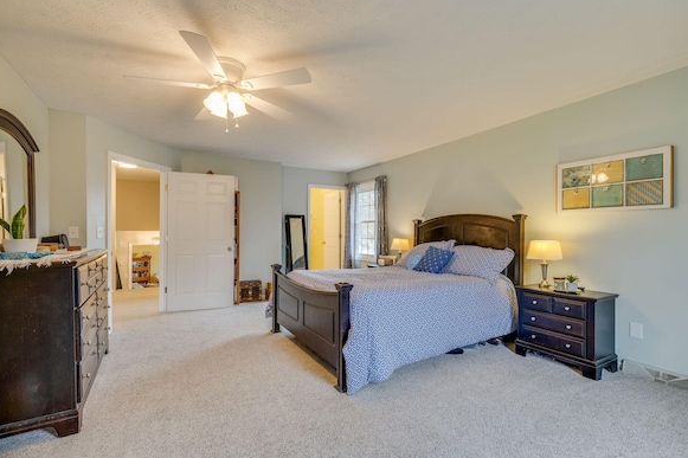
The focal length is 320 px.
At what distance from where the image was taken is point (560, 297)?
2939mm

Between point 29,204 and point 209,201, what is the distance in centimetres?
228

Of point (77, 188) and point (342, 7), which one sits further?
point (77, 188)

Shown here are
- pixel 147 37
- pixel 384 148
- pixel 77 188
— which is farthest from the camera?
pixel 384 148

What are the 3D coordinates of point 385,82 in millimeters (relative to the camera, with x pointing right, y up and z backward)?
(347, 1251, -2770)

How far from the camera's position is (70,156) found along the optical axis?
3.41 meters

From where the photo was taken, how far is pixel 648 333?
2.77 m

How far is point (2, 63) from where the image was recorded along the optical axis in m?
2.38

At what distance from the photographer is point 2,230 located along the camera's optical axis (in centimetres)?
218

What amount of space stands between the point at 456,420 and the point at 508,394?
2.03 feet

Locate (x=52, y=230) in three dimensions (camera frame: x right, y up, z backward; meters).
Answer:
(-3.09, -0.02, -3.28)

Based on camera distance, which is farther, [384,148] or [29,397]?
[384,148]

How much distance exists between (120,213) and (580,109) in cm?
849

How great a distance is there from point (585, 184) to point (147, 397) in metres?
4.23

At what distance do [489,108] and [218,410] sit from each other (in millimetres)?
3670

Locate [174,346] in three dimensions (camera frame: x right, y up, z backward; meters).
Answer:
(-1.80, -1.25, -3.31)

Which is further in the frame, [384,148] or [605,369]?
[384,148]

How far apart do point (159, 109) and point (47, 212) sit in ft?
5.16

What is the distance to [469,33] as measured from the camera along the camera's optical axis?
6.95 ft

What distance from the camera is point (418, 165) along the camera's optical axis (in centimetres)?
513

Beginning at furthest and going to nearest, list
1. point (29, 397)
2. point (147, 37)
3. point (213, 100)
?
point (213, 100) > point (147, 37) > point (29, 397)

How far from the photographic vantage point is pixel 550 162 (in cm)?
349

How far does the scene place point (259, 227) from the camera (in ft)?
18.8
